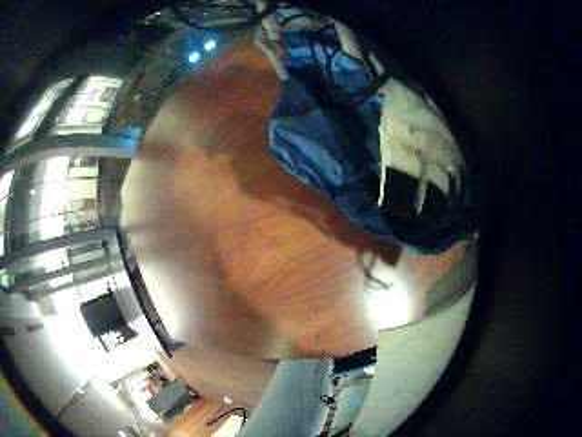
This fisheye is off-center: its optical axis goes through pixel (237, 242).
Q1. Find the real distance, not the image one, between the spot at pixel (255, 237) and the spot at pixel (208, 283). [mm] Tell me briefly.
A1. 121 mm

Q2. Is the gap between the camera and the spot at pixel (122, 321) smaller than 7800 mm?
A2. yes

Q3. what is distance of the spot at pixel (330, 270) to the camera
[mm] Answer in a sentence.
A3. Its depth is about 125 mm.

